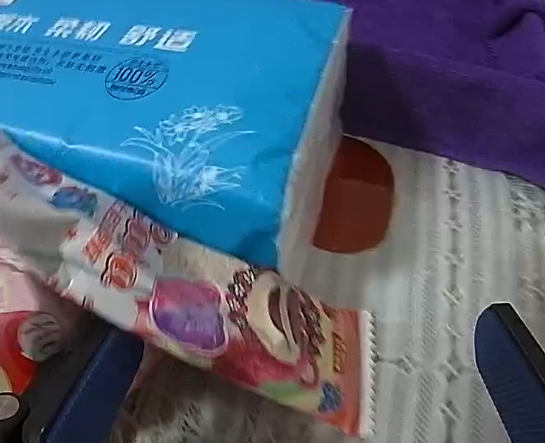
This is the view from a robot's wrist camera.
| nearer the camera, point column 424, row 42 or point column 489, row 222 | Point column 489, row 222. |
| estimated depth of the blue tissue pack at column 137, row 94 | 118 millimetres. |
| long pink-and-white packet (x, y) | column 200, row 280 |
| viewer distance to point column 259, row 207 | 107 millimetres. |
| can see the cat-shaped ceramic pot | No. |
